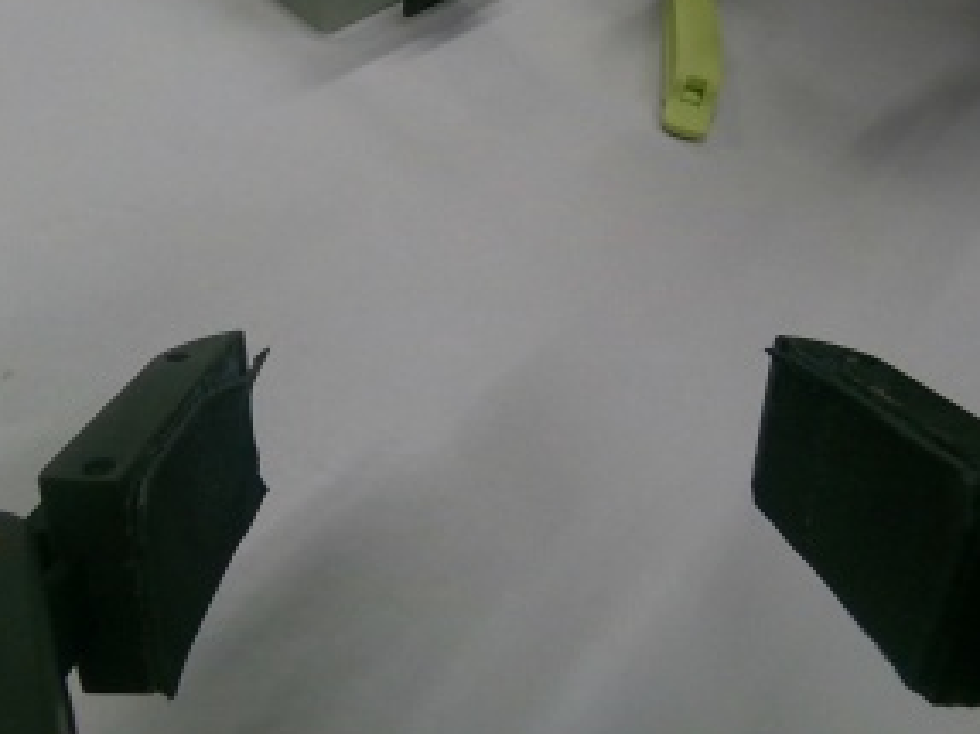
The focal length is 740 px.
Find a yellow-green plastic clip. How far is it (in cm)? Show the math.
Position in the image: (694, 32)
Edges: (664, 63), (718, 63)
Size in pixels = 718 - 664 = 54 px
Real size: about 1.5 cm
Depth = focal length * real size / size in pixels = 740 * 1.5 / 54 = 20.6 cm
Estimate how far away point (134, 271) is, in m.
0.153
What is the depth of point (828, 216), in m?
0.200
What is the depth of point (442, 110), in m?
0.194
